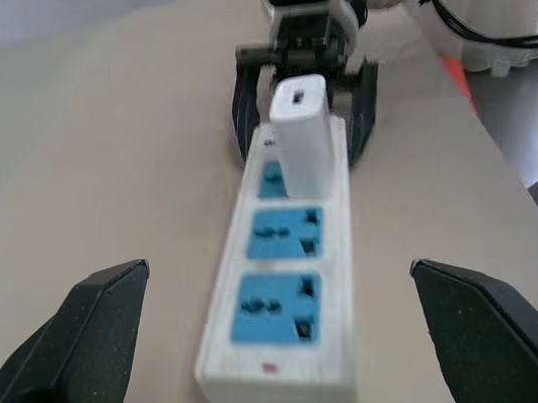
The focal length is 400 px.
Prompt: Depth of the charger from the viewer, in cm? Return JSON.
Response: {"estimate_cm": 17.6}

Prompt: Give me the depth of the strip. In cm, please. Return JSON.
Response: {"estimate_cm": 15.7}

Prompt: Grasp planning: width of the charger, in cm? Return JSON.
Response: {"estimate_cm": 2.5}

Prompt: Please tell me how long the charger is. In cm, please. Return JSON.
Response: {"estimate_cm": 5.7}

